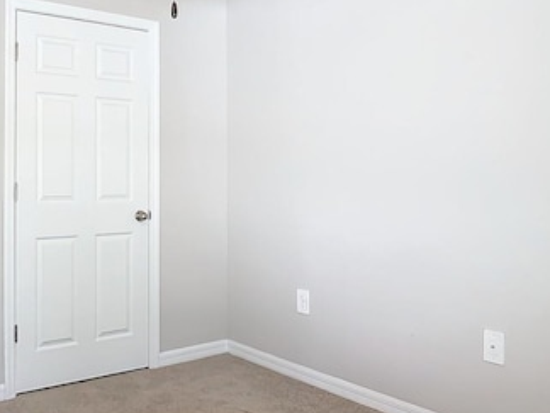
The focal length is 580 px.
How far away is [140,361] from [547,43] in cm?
261

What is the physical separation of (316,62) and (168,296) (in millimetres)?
1640

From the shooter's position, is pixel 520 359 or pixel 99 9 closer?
pixel 520 359

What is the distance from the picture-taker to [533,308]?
245 centimetres

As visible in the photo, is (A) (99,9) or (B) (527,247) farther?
(A) (99,9)

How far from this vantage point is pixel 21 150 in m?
2.88

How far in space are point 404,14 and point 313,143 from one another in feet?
2.67

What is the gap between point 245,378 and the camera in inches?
131

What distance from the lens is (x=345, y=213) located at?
3.09 meters

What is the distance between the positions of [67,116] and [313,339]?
6.01 feet

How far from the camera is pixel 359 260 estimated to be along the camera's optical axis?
120 inches

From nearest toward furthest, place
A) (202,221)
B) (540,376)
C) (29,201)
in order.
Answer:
(540,376), (29,201), (202,221)

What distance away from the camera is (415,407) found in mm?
2834

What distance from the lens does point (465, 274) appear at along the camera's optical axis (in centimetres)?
265

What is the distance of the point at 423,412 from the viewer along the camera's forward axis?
2802 millimetres

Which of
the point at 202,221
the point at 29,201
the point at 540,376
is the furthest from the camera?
the point at 202,221

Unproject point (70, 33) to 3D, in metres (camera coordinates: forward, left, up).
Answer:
(3.03, 1.14, 0.97)

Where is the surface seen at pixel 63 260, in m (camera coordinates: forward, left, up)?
(3.08, 1.17, -0.30)

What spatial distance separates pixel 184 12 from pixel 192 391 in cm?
225

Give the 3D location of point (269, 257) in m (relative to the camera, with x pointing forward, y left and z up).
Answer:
(3.53, 0.05, -0.30)

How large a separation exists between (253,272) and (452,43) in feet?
5.75

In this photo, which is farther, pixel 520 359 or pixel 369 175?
pixel 369 175

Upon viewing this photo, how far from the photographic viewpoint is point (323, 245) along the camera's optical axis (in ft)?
10.5
